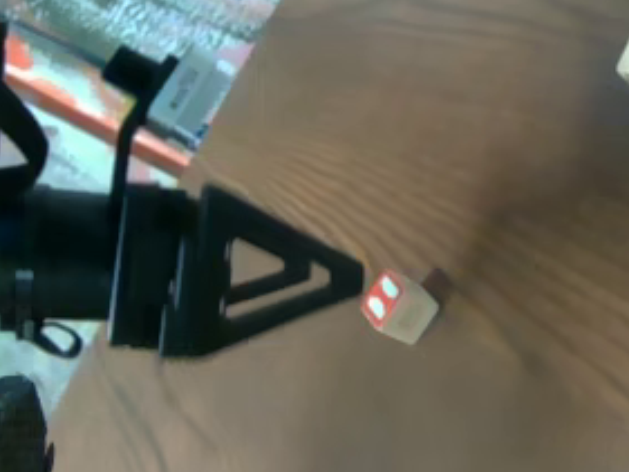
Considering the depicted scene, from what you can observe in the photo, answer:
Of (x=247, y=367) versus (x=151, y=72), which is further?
(x=247, y=367)

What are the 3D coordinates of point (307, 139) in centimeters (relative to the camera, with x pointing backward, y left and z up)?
(-70.7, 0.5, 9.5)

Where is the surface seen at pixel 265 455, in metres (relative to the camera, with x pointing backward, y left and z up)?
(-0.543, 0.033, -0.156)

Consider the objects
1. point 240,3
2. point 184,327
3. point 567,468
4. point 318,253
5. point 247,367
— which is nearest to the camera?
point 184,327

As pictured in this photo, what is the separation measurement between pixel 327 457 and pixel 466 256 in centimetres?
15.8

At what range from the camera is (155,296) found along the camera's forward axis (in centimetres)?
29.2

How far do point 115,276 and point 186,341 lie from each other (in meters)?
0.052

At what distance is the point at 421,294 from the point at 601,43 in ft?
0.622

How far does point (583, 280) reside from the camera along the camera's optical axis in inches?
14.38

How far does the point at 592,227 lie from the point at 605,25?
141 millimetres

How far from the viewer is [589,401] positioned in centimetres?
33.5

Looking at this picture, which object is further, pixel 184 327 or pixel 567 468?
pixel 567 468

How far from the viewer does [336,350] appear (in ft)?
1.713

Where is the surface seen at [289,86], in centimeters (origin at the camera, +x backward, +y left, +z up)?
(-80.7, 2.6, 16.8)

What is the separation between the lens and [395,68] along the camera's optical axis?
0.625m

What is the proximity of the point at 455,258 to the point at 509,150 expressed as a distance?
0.253 ft

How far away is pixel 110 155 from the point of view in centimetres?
119.2

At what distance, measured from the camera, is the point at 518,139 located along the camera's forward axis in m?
0.450

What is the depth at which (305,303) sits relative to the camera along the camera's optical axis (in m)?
0.305

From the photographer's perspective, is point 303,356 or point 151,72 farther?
point 303,356

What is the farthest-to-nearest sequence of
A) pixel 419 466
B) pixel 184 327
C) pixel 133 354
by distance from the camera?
pixel 133 354 → pixel 419 466 → pixel 184 327

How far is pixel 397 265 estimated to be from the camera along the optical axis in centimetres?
50.4

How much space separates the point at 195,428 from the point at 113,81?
0.391 m
